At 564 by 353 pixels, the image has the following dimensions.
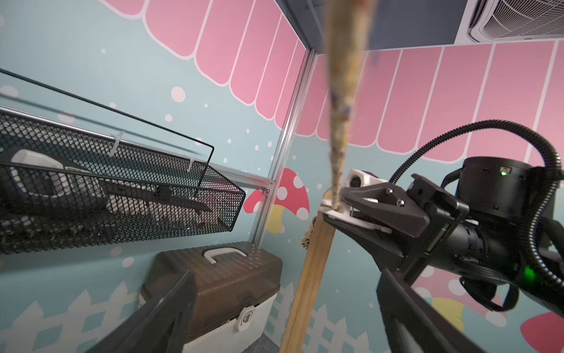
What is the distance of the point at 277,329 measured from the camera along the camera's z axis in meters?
0.655

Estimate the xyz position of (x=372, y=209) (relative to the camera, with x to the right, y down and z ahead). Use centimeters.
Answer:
(8.0, 3.2, 17.9)

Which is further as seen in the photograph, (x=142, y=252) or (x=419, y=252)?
(x=142, y=252)

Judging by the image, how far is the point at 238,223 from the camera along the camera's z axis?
2.215 ft

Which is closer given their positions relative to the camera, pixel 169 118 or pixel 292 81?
pixel 169 118

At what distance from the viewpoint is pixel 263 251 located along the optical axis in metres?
0.641

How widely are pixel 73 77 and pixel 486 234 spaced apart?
0.572 m

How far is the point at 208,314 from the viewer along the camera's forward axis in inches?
15.42

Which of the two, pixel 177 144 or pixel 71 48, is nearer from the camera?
pixel 71 48

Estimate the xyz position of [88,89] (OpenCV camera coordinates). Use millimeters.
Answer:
(-317, -124, 318)

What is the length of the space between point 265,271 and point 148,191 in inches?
14.09

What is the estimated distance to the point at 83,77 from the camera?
1.021 ft

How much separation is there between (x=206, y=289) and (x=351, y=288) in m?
0.399

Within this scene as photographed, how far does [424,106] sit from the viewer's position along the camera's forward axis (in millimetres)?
551

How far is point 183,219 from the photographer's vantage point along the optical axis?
318 mm

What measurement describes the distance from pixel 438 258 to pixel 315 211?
0.476 m

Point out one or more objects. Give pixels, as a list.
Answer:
- strings [341, 91]

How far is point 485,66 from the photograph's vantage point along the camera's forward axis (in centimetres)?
50.1
